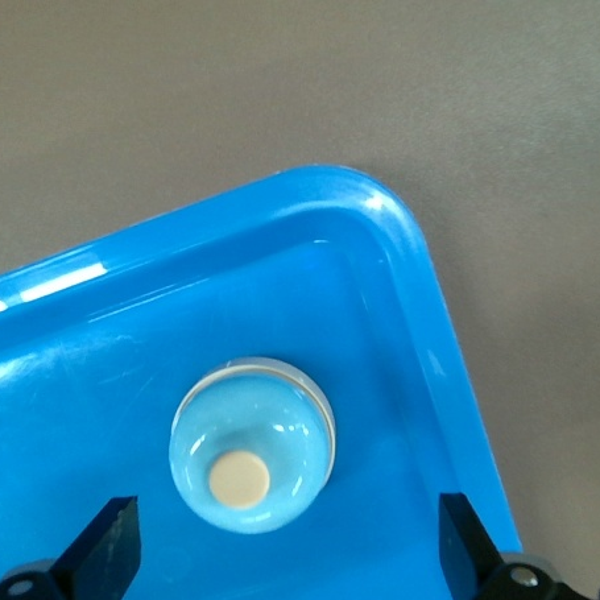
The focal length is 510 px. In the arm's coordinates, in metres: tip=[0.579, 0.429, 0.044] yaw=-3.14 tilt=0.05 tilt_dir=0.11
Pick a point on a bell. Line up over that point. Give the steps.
Bell: pixel (249, 442)
Where the gripper would land: (291, 493)
Offset right in the image ≈ -0.013 m
Offset up in the image ≈ 0.019 m
Image right, in the arm's axes = (cos(yaw), sin(yaw)) = (cos(-3.14), sin(-3.14)) = (-1.000, -0.002)
Image up, in the arm's axes = (-sin(yaw), cos(yaw)) = (0.002, -1.000)
Move = offset right × image right + offset up × image up = -0.013 × (-1.000, -0.002) + 0.019 × (0.002, -1.000) = (0.013, -0.019) m
New position = tip + move = (0.579, 0.429) + (0.013, -0.019) = (0.592, 0.410) m
Length of the move = √(0.013² + (-0.019)²) = 0.023 m
Already lined up (within 0.02 m)? 0.023 ≥ 0.02, so no
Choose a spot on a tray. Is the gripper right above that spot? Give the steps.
Tray: pixel (426, 303)
Where the gripper would land: (291, 493)
Offset right in the image ≈ 0.045 m
Offset up in the image ≈ 0.064 m
Image right, in the arm's axes = (cos(yaw), sin(yaw)) = (cos(-3.14), sin(-3.14)) = (-1.000, -0.002)
Image up, in the arm's axes = (-sin(yaw), cos(yaw)) = (0.002, -1.000)
Move = offset right × image right + offset up × image up = 0.045 × (-1.000, -0.002) + 0.064 × (0.002, -1.000) = (-0.045, -0.064) m
New position = tip + move = (0.579, 0.429) + (-0.045, -0.064) = (0.534, 0.365) m
Length of the move = √((-0.045)² + (-0.064)²) = 0.078 m
Lined up (within 0.02 m)? 0.078 ≥ 0.02, so no
